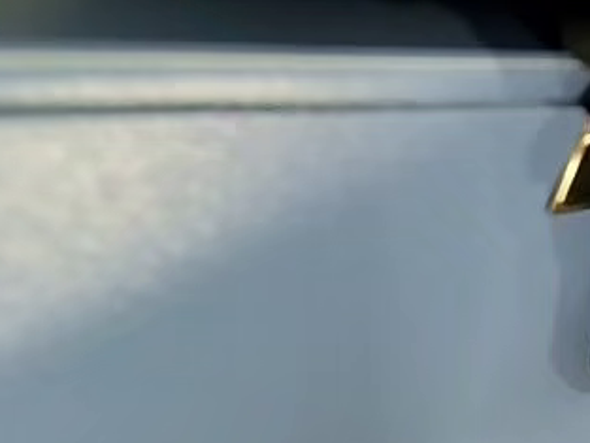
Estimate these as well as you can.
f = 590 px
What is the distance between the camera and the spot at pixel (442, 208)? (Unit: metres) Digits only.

0.064

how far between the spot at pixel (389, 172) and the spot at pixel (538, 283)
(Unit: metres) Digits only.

0.030

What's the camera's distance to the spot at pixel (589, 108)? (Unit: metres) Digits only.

0.063

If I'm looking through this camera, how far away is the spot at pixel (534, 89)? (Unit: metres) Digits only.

0.061

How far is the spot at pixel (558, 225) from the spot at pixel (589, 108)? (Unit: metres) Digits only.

0.015

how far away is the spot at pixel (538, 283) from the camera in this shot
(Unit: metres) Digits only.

0.075

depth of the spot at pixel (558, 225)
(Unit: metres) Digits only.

0.071

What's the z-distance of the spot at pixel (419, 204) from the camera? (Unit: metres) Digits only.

0.063

